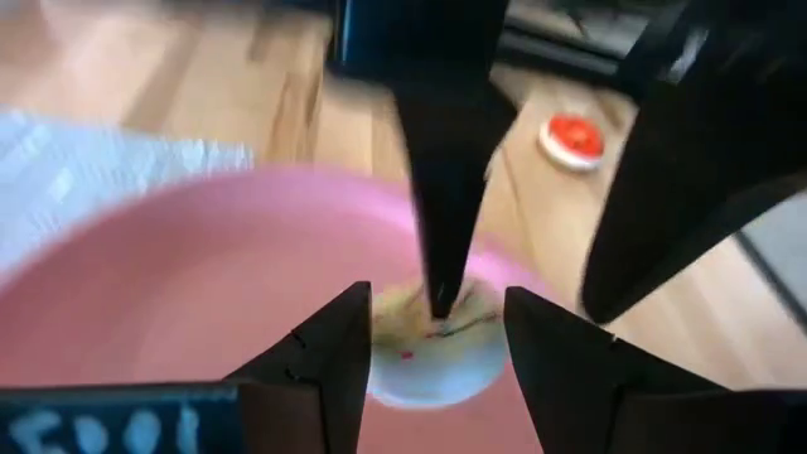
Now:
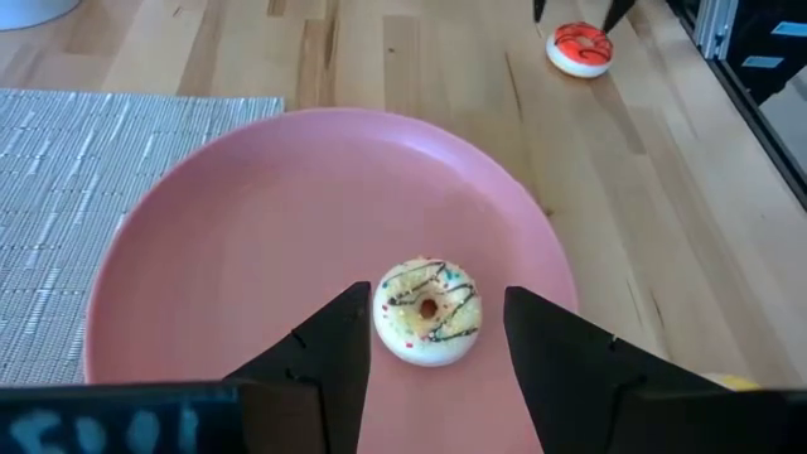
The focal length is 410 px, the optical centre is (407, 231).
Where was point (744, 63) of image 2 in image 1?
hidden
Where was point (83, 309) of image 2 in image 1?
out of view
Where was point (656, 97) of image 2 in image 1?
hidden
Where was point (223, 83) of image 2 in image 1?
[180, 124]
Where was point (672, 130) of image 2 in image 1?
hidden
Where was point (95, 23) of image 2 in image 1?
[26, 34]
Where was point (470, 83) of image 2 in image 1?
hidden
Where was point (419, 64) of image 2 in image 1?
hidden
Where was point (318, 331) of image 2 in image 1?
on the gripper
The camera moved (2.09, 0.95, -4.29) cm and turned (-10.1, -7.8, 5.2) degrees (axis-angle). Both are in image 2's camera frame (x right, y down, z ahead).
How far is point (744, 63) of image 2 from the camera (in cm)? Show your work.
Same point in image 1: hidden, so can't triangulate
Depth by eye ≈ 42.9 cm
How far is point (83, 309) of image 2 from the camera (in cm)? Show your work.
Same point in image 1: out of view, so can't triangulate
Depth by eye ≈ 18.1 cm
